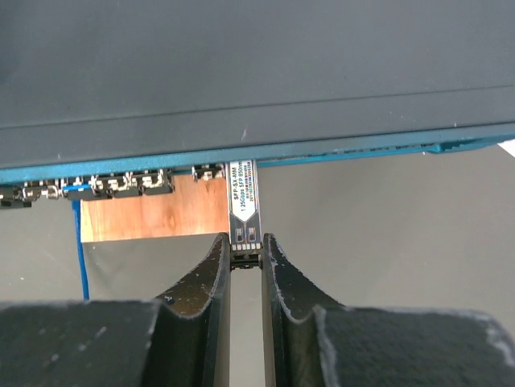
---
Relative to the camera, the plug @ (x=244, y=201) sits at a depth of 130 mm.
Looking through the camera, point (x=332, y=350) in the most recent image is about 33 mm away.
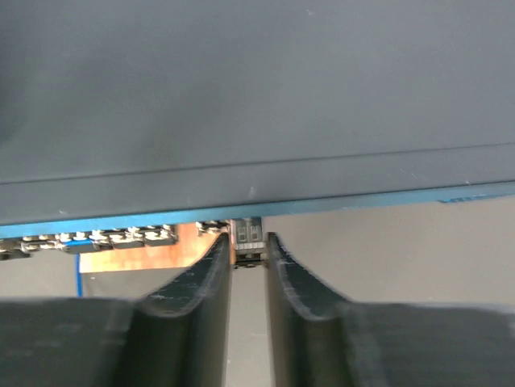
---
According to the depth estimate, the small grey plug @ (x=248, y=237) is 130 mm from the camera.
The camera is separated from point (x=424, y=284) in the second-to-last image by 437 mm.
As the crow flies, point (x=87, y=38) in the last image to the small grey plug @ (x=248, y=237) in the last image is 106 mm.
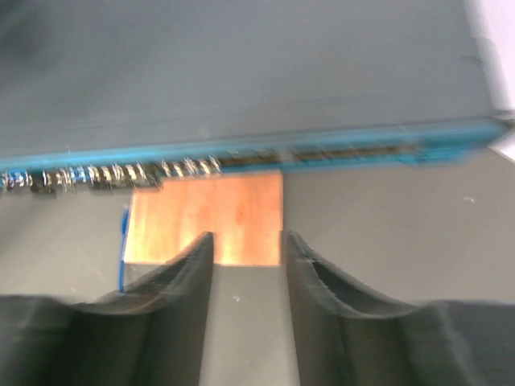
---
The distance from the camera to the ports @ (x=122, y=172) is 166 mm.
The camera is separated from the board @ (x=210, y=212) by 452 mm.
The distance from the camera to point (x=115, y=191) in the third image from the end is 142 mm.
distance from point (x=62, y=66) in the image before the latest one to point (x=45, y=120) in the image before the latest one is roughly 23 mm
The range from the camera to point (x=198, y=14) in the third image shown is 174 mm.
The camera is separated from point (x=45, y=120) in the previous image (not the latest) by 123 mm.
